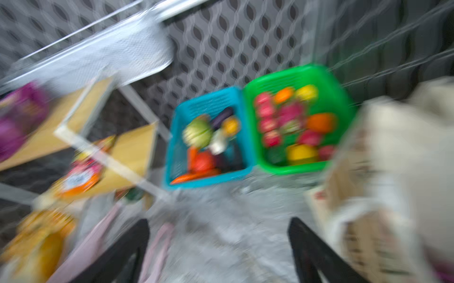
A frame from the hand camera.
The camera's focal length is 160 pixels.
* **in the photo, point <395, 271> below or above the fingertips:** Below
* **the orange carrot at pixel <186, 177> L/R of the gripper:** Left
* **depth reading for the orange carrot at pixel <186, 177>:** 47 centimeters
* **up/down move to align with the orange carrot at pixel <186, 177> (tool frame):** Down: 22 centimeters
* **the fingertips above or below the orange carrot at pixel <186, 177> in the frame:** Below
